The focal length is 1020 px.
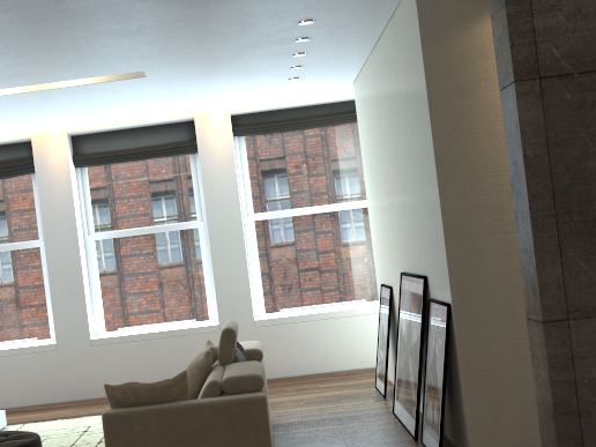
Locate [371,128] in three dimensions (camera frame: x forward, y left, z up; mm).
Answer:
(9400, -655, 854)

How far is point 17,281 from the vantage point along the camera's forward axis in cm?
1157

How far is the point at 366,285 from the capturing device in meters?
11.7

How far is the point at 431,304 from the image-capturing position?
7.05 m

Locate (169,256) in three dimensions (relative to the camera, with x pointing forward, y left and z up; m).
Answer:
(11.65, 1.48, -0.38)

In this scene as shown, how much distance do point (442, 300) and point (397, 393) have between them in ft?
5.56

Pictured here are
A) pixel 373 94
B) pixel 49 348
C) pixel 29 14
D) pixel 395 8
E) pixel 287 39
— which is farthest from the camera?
pixel 49 348

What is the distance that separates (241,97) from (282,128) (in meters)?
1.32

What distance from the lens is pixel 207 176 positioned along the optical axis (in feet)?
37.2

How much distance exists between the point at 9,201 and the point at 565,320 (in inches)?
336

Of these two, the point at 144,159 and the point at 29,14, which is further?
the point at 144,159

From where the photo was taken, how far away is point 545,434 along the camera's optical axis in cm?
451

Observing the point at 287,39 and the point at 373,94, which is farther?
the point at 373,94

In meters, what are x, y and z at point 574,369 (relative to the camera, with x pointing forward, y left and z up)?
(4.36, -1.14, -0.61)

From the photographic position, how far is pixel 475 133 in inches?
253

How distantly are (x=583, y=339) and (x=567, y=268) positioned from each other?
0.30 meters

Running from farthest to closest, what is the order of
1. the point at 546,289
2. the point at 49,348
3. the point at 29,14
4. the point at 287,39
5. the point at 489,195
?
the point at 49,348 → the point at 287,39 → the point at 489,195 → the point at 29,14 → the point at 546,289

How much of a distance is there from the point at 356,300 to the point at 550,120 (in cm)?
743

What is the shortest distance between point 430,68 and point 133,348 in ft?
19.7

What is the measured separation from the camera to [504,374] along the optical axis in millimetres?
6401

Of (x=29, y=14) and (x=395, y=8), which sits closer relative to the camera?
(x=29, y=14)

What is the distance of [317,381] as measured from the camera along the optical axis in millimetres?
10769

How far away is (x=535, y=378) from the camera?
15.0 feet
